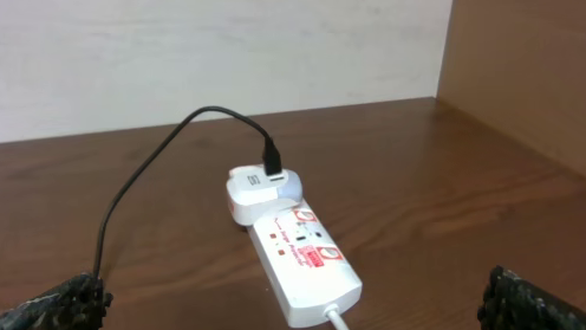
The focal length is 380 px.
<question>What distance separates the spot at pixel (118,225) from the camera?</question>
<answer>38.3 cm.</answer>
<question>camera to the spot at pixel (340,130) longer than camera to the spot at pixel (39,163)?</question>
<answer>Yes.</answer>
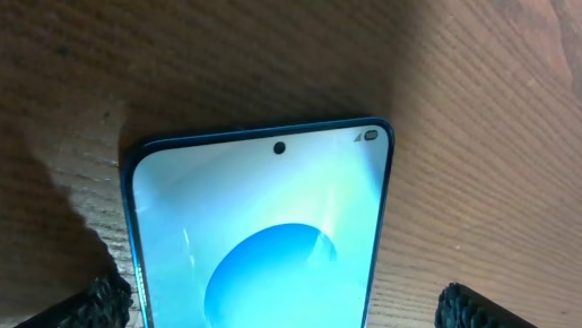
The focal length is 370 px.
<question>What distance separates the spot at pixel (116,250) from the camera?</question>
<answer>9.1 cm.</answer>
